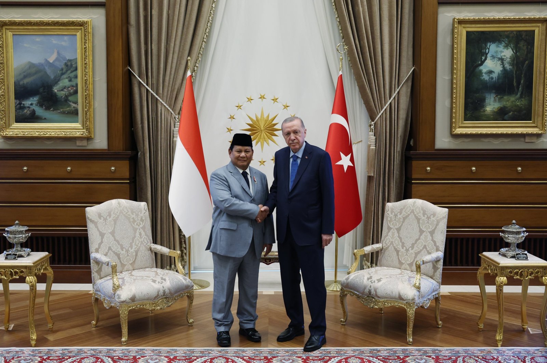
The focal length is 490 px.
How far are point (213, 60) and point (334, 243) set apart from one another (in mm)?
2543

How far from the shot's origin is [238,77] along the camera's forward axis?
5602 millimetres

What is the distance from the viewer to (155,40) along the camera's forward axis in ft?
17.4

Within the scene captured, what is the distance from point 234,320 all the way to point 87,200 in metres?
2.19

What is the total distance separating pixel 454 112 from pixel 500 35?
0.93 meters

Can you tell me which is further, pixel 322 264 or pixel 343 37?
pixel 343 37

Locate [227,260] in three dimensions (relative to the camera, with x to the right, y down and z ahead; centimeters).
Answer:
(-34, 59, 361)

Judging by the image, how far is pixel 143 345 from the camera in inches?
142

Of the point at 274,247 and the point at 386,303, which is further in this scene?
the point at 274,247

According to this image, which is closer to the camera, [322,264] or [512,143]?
[322,264]

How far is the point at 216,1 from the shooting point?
5445 mm

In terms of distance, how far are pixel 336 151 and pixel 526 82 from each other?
2.17 m

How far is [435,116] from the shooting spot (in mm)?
5211

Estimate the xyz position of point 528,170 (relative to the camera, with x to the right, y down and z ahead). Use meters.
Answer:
(2.71, -0.12, 5.16)

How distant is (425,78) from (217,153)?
2442mm

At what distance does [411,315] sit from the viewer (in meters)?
3.61

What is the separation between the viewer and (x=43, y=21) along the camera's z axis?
5.09 m

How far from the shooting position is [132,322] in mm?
4137

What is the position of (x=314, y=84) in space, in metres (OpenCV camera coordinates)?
(0.47, -1.12, 5.61)

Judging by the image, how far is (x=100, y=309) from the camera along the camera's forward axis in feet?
14.5

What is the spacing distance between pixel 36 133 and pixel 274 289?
3.02m
